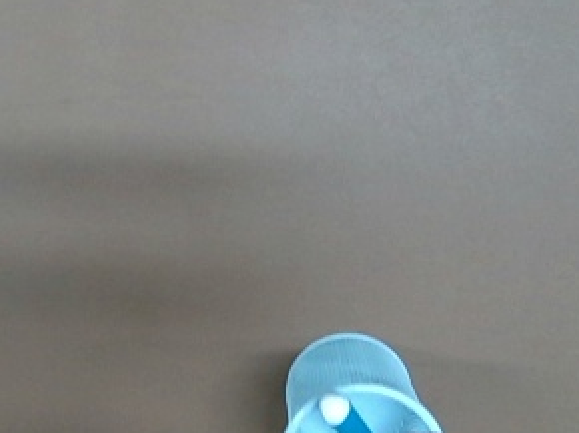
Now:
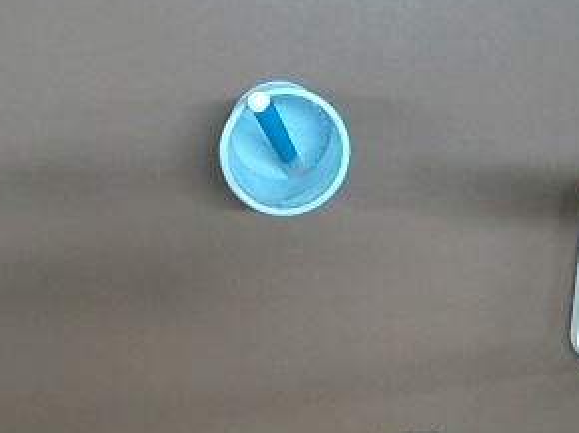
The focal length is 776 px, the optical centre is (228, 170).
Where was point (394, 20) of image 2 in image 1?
[504, 271]
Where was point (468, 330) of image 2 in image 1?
out of view
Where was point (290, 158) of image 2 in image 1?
[365, 432]
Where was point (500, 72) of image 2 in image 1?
out of view
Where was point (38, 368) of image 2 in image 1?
out of view
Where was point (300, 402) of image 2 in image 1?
out of view
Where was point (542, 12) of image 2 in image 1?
out of view
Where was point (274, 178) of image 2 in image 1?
out of view
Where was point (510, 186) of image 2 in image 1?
out of view
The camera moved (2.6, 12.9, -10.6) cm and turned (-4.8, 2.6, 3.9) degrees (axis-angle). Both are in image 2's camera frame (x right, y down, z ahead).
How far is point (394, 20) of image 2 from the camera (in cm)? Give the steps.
Same point in image 1: (504, 271)
Lens distortion: small
With the camera's turn undone = (504, 271) rotated by (4.8, -2.6, -3.9) degrees = (467, 187)
Parallax in y = 187 - 20 = 167 px
Pixels from centre = 187 - 170 = 17 px
Depth = (focal length * move down - pixels from centre * move ahead) / parallax = (776 * 12.9 - 17 * (-10.6)) / 167 = (10010.4 - (-180.2)) / 167 = 10190.6 / 167 = 61.0 cm
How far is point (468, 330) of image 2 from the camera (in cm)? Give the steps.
Same point in image 1: out of view, so can't triangulate
Depth: about 64.7 cm
